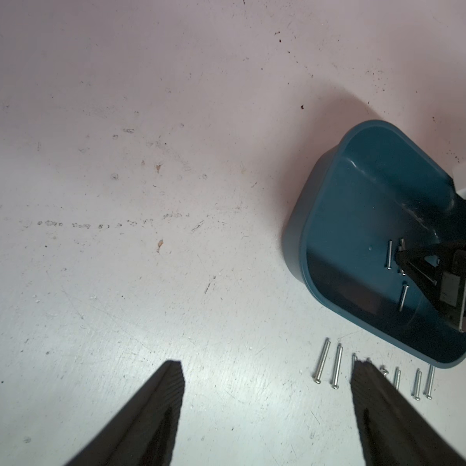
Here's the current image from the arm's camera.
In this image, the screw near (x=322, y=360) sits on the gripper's right.
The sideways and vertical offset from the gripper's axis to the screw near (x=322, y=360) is 2.5 inches right and 6.4 inches down.
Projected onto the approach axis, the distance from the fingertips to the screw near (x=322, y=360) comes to 5.2 inches.
